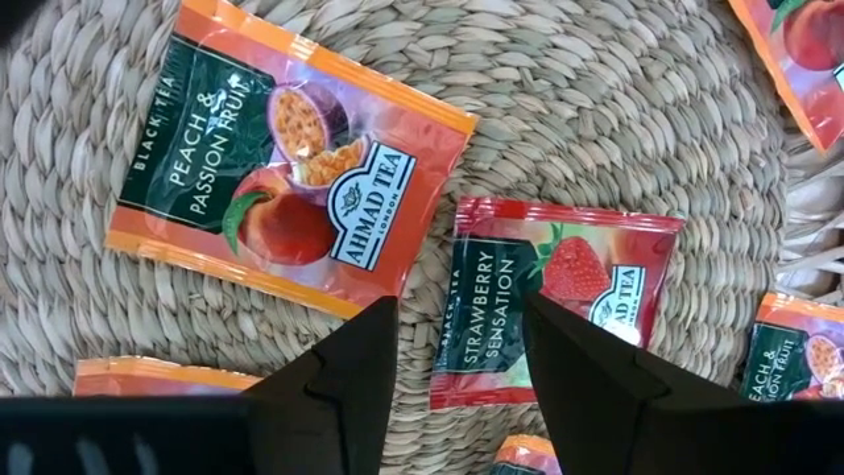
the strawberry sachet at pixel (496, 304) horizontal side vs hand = Right.
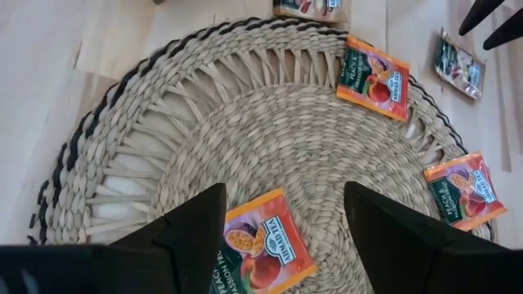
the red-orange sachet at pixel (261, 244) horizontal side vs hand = Left.
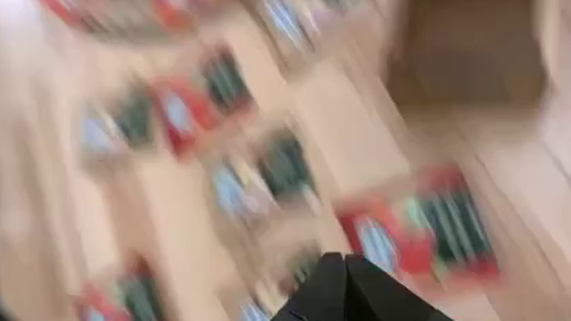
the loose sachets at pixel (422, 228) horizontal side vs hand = Right.
